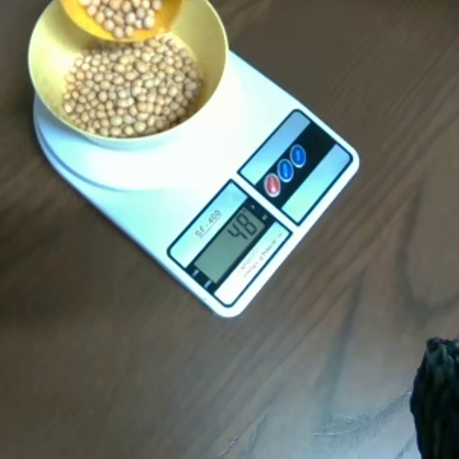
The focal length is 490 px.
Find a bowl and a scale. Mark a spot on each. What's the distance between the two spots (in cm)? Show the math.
Bowl: at (58, 40), depth: about 31.4 cm
Scale: at (217, 199), depth: about 32.8 cm
Gap in the image plane: about 14.5 cm
Depth gap = 32.8 - 31.4 = 1.4 cm
Distance = sqrt(gap in the image plane^2 + depth gap^2) = sqrt(14.5^2 + 1.4^2) = 14.6 cm
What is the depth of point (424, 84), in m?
0.385
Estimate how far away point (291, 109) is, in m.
0.351
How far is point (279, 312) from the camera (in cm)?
32.5
